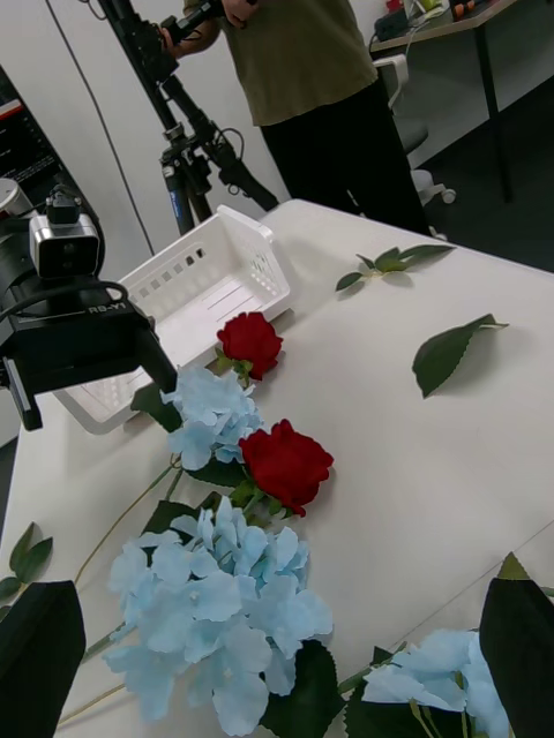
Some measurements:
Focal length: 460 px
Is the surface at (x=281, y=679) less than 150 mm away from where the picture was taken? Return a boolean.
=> False
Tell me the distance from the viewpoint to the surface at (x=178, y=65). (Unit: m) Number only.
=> 0.84
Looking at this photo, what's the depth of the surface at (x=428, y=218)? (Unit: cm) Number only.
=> 208
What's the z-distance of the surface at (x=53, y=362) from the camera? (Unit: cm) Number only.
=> 34
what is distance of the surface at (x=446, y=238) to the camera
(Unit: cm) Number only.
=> 189
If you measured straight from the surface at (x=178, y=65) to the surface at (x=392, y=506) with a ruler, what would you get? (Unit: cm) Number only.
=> 88
